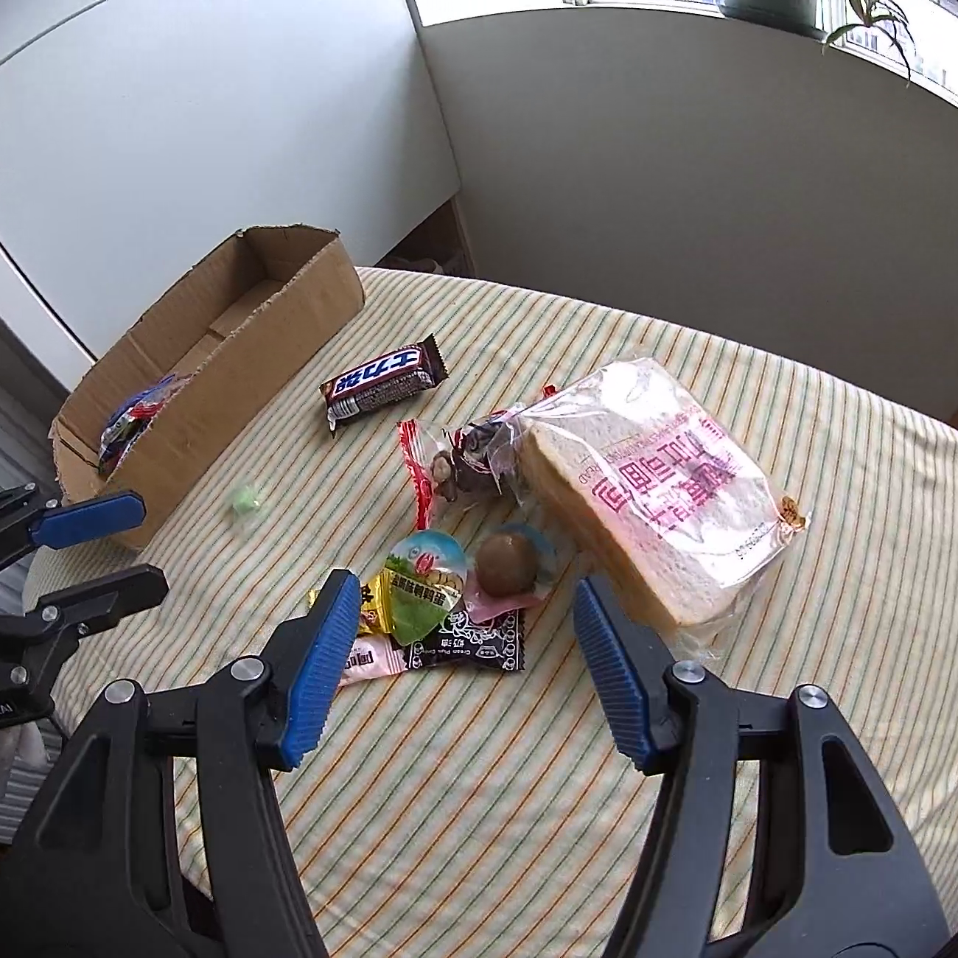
[request] From end to end, how long is the chocolate bar? Reply in plain English.
[reply] I'd guess 7.1 cm.
[request] Pick the nearer of the black sweet wrapper and the chocolate bar. Reply in plain English.
[reply] It looks like the black sweet wrapper is nearer.
[request] Depth to the bread bag, please. Reply in plain English.
[reply] The depth is 15.3 cm.
[request] Depth reading at the striped cloth? Reply in plain English.
[reply] That's 13.4 cm.
